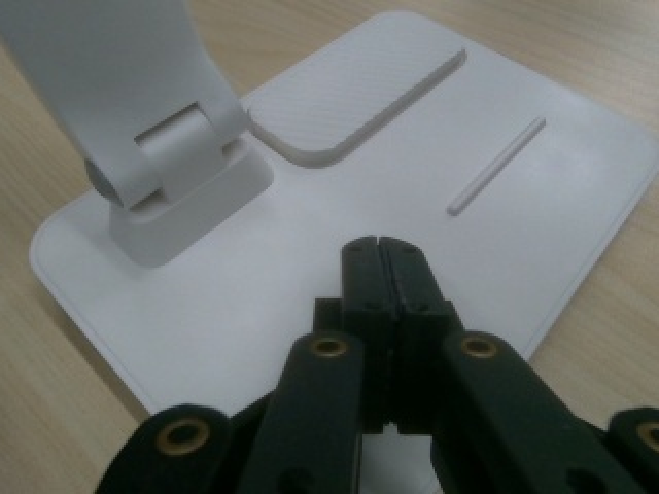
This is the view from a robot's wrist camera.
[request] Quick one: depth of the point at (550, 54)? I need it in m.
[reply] 0.202 m
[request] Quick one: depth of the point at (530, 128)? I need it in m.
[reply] 0.151 m
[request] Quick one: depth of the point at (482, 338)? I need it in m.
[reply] 0.071 m
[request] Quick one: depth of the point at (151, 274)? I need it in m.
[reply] 0.120 m
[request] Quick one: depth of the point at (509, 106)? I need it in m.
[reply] 0.158 m
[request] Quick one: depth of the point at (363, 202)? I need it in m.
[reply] 0.133 m
